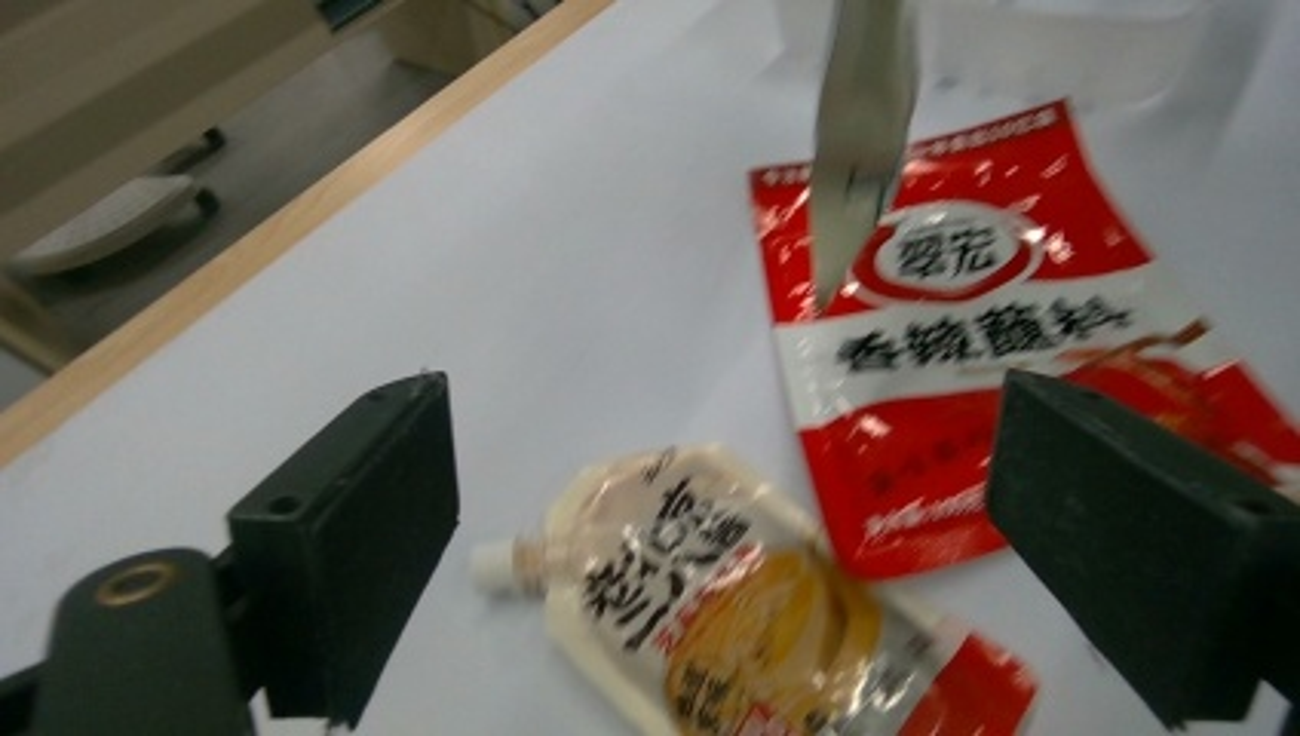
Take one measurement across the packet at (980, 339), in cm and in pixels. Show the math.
Actual size ≈ 15.4 cm
Endpoints: (787, 380), (1183, 297)
Apparent size = √((1183 − 787)² + (380 − 297)²) = 405 px
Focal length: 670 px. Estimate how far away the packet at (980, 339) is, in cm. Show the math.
Distance from the camera = focal length × actual size ÷ apparent size = 670 × 15.4 ÷ 405 = 25.5 cm
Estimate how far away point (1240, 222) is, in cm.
27.4
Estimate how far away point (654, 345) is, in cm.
30.3
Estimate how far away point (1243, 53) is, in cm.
33.5
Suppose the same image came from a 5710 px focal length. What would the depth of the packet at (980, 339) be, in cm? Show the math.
Distance from the camera = focal length × actual size ÷ apparent size = 5710 × 15.4 ÷ 405 = 217.1 cm
